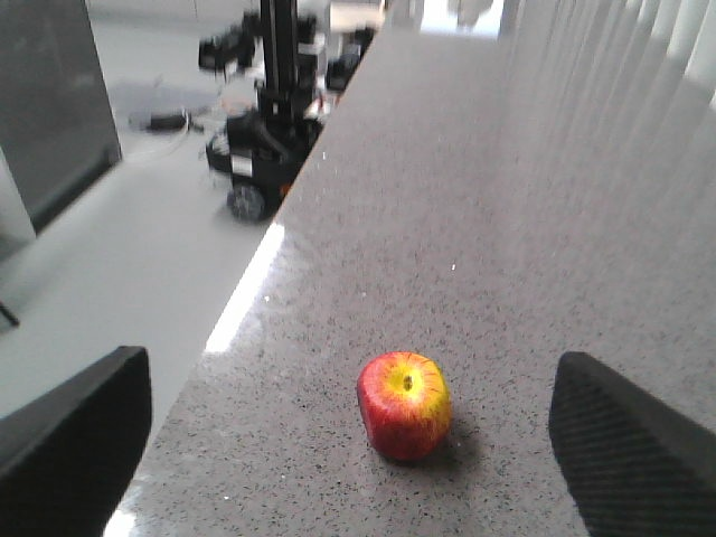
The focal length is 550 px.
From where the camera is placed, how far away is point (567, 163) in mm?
812

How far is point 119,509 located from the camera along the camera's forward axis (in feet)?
1.250

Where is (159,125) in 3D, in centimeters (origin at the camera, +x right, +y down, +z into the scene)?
(-97.6, -61.4, 274.3)

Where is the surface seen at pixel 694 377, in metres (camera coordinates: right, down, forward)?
(0.300, 0.114, 0.495)

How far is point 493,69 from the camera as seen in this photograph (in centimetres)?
113.9

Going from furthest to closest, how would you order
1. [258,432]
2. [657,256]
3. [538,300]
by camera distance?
[657,256] > [538,300] > [258,432]

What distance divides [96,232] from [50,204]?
220 millimetres

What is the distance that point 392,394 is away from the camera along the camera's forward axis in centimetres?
39.0

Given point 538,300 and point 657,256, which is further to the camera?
point 657,256

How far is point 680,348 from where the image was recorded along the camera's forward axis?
52.3cm

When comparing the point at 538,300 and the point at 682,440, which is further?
the point at 538,300

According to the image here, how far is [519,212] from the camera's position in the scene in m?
0.701

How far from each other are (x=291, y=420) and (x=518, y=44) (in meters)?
1.127

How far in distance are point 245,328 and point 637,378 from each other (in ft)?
1.169

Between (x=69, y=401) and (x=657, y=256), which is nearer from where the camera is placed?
(x=69, y=401)

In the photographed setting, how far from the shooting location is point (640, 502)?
8.6 cm

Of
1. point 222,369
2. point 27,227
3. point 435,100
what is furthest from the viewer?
point 27,227

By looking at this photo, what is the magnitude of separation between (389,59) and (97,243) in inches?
53.20

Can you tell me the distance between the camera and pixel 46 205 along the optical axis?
6.737 ft

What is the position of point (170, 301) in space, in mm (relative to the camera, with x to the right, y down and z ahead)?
(-596, 166, 1771)

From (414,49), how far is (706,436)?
1239 mm

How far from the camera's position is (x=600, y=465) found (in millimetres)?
97

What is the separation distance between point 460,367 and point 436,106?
0.600m
